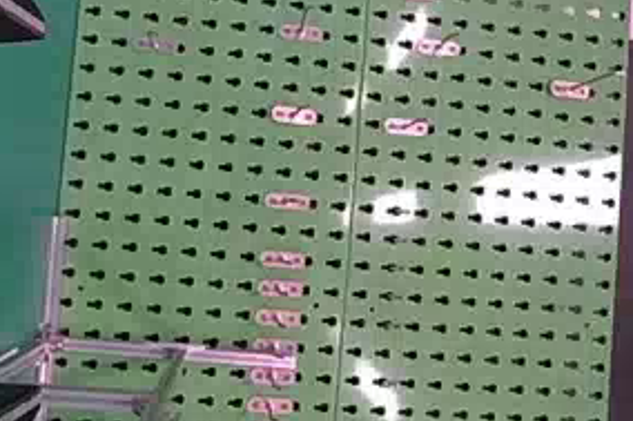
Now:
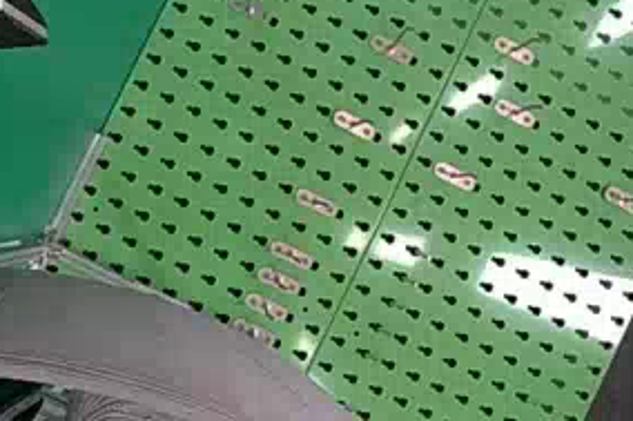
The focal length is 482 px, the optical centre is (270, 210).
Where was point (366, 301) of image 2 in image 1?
[369, 276]
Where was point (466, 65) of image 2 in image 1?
[377, 20]
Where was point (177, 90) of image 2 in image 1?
[115, 146]
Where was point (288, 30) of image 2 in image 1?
[197, 50]
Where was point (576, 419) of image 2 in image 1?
[606, 310]
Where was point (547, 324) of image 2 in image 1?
[545, 231]
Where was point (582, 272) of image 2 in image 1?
[559, 171]
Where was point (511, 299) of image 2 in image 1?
[503, 221]
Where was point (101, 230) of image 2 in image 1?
[94, 306]
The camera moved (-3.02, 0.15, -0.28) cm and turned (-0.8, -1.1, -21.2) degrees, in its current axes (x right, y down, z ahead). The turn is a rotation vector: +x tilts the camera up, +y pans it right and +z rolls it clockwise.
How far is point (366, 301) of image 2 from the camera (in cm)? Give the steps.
Same point in image 1: (369, 276)
Lens distortion: small
Corrected for the turn = (369, 276) rotated by (0.8, 1.1, 21.2) degrees = (349, 303)
Parallax in x = 349 - 366 = -17 px
Pixels from centre = 349 - 270 = 79 px
Depth = (focal length * move right - pixels from centre * move ahead) / parallax = (482 * (-3.02) - 79 * (-0.28)) / (-17) = (-1455.64 - (-22.12)) / (-17) = -1433.52 / (-17) = 84.3 cm
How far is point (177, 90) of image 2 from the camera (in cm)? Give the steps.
Same point in image 1: (115, 146)
Lens distortion: small
Corrected for the turn = (115, 146) rotated by (0.8, 1.1, 21.2) degrees = (159, 90)
Parallax in x = 159 - 177 = -18 px
Pixels from centre = 159 - 270 = -111 px
Depth = (focal length * move right - pixels from centre * move ahead) / parallax = (482 * (-3.02) - (-111) * (-0.28)) / (-18) = (-1455.64 - 31.08) / (-18) = -1486.72 / (-18) = 82.6 cm
